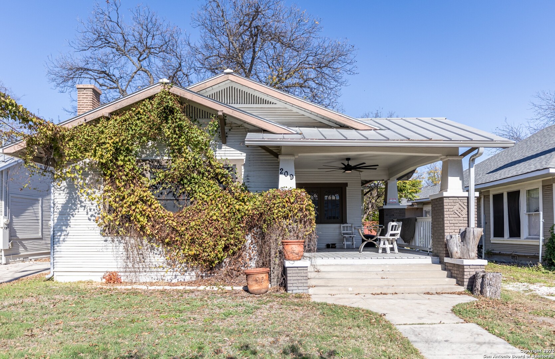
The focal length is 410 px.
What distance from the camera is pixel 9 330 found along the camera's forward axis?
17.3 ft

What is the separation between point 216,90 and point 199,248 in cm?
461

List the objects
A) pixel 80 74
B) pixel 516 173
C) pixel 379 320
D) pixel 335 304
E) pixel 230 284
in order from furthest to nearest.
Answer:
pixel 80 74 → pixel 516 173 → pixel 230 284 → pixel 335 304 → pixel 379 320

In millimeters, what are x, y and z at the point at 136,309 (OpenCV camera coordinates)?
(-2258, 2082, 6543)

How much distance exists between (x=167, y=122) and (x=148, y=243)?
2725 mm

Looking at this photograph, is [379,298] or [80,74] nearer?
[379,298]

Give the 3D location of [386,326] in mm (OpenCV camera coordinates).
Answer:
(1479, 1999, 5543)

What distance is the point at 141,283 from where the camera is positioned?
8969 millimetres

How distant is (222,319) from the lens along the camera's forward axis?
5895 mm

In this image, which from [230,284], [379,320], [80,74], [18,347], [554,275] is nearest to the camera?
[18,347]

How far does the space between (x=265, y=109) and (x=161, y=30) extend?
685 inches

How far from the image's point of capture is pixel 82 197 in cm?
930

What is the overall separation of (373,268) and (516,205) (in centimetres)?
729

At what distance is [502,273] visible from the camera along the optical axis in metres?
10.8

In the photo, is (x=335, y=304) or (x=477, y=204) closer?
(x=335, y=304)

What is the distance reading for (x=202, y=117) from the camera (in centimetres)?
962

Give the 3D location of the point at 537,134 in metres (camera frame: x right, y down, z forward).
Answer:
(10.41, -1.82, 16.33)

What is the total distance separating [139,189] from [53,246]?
2.59 meters

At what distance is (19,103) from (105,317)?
5.17 m

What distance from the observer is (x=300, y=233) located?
8.04 metres

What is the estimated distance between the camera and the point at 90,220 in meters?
9.29

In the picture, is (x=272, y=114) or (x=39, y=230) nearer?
(x=272, y=114)

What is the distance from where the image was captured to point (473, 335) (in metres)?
5.20
